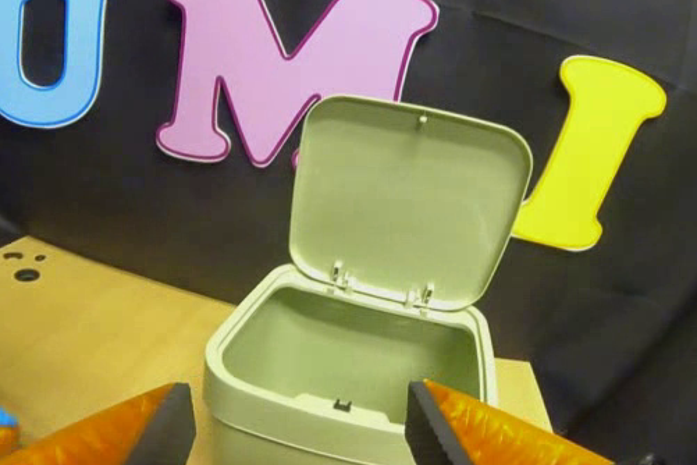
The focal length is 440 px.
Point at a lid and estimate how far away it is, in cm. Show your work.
Position in the image: (408, 171)
Edges: (297, 178), (512, 226)
Span in the image = √((512 − 297)² + (226 − 178)²) = 220 px
True span ≈ 19.4 cm
Depth = focal length × true span / span in the image = 440 × 19.4 / 220 = 38.8 cm
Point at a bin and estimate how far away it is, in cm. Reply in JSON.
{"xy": [359, 322], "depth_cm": 43.5}
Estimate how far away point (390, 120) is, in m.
0.347
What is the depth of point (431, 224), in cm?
37.1
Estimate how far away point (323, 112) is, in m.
0.361
